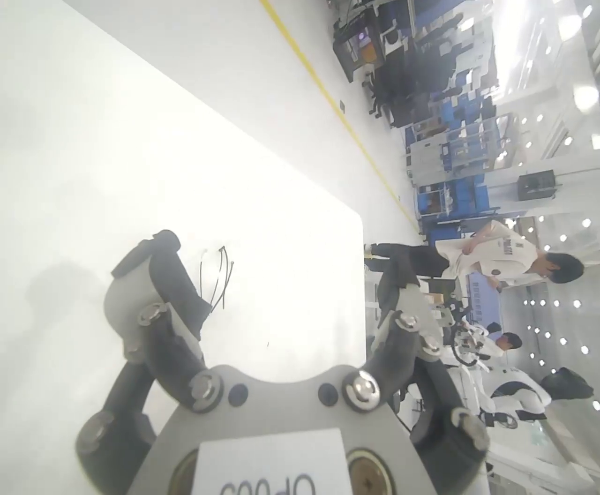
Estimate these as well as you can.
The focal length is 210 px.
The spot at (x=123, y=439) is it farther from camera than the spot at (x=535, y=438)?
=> No.
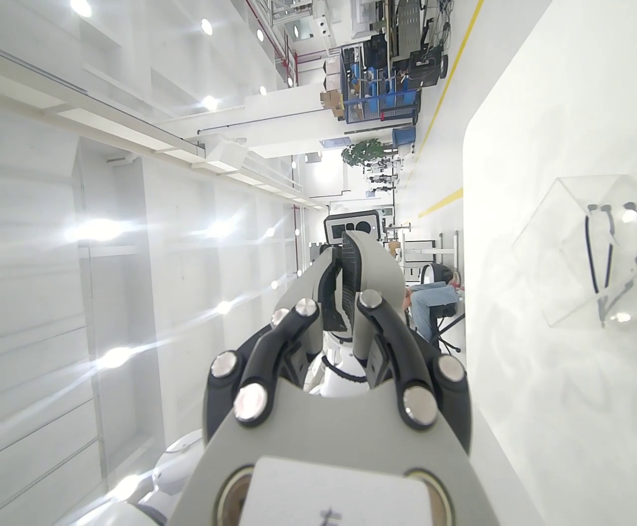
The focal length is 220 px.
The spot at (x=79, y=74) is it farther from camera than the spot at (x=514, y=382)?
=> Yes.
